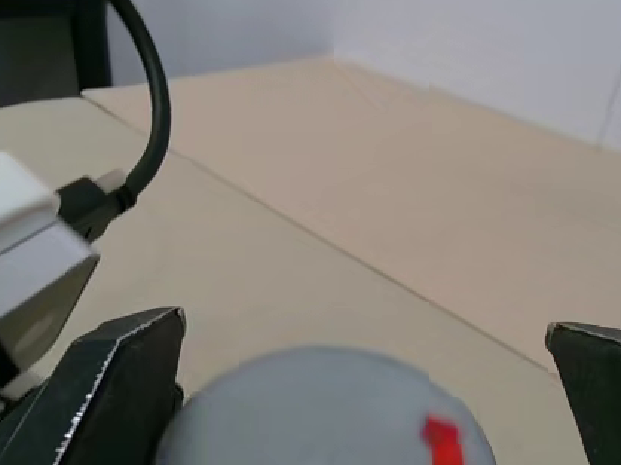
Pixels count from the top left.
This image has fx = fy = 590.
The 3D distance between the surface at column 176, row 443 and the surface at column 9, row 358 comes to 5.9cm.
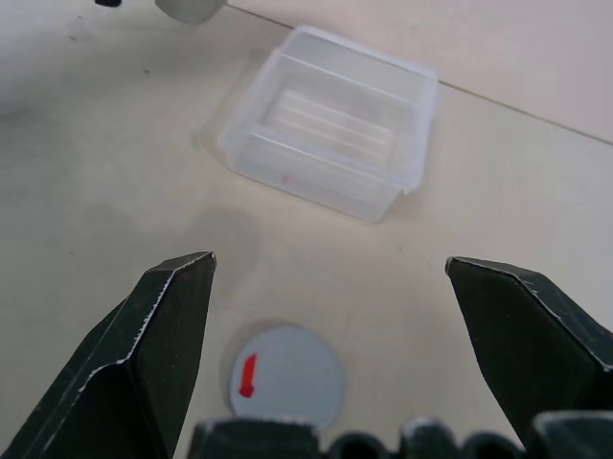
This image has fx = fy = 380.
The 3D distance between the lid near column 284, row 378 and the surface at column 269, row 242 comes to 7.4cm.
